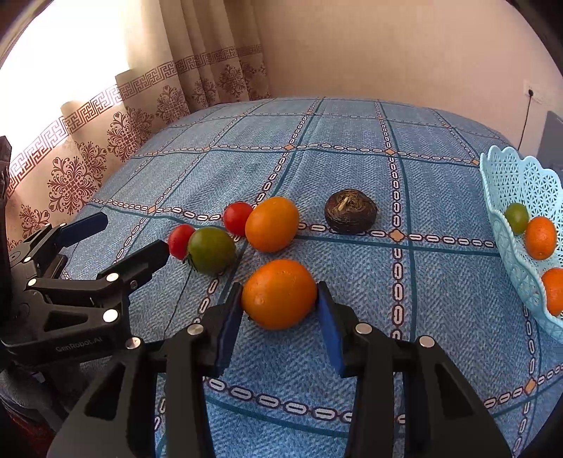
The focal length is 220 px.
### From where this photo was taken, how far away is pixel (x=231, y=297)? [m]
approx. 0.105 metres

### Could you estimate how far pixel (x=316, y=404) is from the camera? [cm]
approx. 8.9 centimetres

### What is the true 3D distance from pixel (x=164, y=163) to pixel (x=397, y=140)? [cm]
approx. 33.8 centimetres

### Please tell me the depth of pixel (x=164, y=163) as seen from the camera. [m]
approx. 0.291 metres

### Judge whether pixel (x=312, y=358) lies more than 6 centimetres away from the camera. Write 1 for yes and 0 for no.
1

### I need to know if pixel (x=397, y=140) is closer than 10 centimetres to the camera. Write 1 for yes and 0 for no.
0

